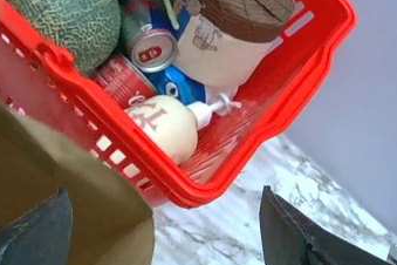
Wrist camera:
The approach depth from the fingertips to the melon at (63, 7) is about 295 millimeters.
To reach the melon at (63, 7), the hand has to go left.
